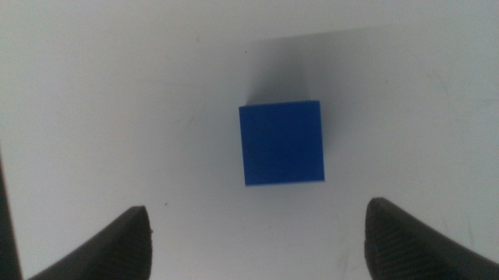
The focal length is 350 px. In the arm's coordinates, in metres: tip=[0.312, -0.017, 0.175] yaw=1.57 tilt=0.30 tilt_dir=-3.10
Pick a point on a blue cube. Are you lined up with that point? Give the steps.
Blue cube: at (282, 144)
Where the gripper would land: (259, 186)
Offset right in the image ≈ 0.014 m
Offset up in the image ≈ 0.023 m
Image right, in the arm's axes = (cos(yaw), sin(yaw)) = (cos(1.57), sin(1.57)) = (0.001, 1.000)
Image up, in the arm's axes = (-sin(yaw), cos(yaw)) = (-1.000, 0.001)
Move = offset right × image right + offset up × image up = 0.014 × (0.001, 1.000) + 0.023 × (-1.000, 0.001) = (-0.023, 0.014) m
New position = tip + move = (0.312, -0.017) + (-0.023, 0.014) = (0.289, -0.003) m
Distance to move = √((-0.023)² + 0.014²) = 0.027 m
Lined up (within 0.02 m)? 0.027 ≥ 0.02, so no
